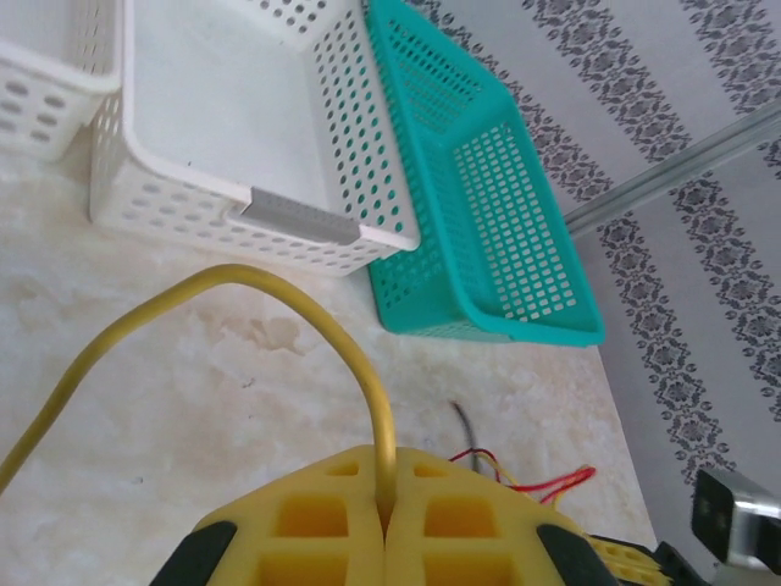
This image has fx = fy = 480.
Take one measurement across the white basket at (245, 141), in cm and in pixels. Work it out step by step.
True span ≈ 21.4 cm
Edge pixels: (94, 137), (393, 137)
Span in pixels = 393 - 94 = 299 px
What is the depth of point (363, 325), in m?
0.400
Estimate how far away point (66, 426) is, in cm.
22.6
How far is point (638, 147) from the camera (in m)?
0.787
